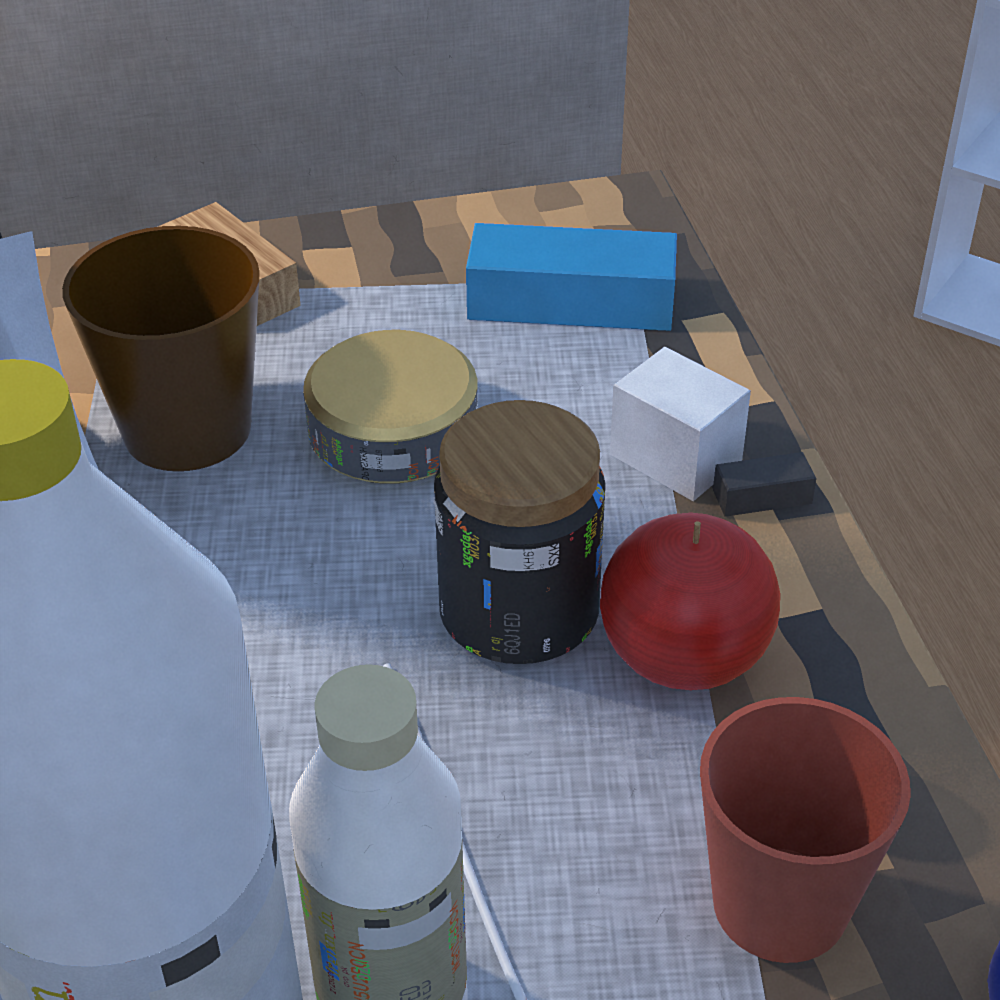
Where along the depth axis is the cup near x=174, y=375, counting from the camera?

about 76.2 cm

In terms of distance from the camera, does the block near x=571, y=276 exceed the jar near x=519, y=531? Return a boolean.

true

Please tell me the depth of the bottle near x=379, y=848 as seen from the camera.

about 50.2 cm

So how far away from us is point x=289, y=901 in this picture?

about 63.4 cm

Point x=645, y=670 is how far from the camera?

about 68.5 cm

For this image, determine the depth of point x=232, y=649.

about 41.4 cm

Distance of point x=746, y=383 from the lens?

about 86.2 cm

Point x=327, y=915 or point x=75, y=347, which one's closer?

point x=327, y=915

